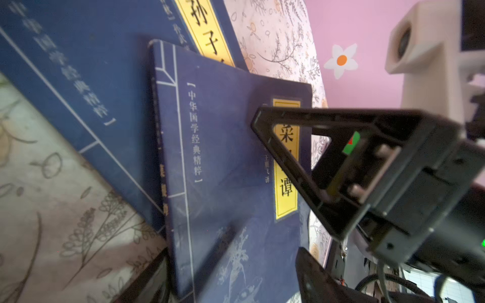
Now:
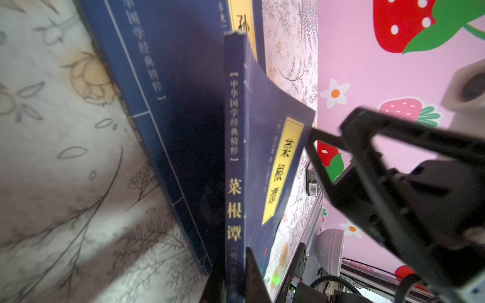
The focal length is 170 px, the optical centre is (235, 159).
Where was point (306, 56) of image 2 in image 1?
[294, 29]
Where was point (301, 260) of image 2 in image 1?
[339, 258]
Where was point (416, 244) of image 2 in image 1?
moved
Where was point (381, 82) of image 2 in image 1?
hidden
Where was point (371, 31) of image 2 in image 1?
out of view
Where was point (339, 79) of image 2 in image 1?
[343, 43]
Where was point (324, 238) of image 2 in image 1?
hidden
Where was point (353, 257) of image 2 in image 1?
hidden
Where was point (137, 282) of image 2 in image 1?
out of view
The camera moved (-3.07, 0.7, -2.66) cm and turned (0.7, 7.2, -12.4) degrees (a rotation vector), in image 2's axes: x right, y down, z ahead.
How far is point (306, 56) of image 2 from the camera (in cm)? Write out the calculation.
Match in image 1: (294, 29)
Lens distortion: small, but non-square pixels can throw off triangulation
Estimated depth: about 29.5 cm
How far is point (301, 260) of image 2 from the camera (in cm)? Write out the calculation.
Match in image 1: (339, 258)
Lens distortion: small, but non-square pixels can throw off triangulation
Estimated depth: about 35.0 cm
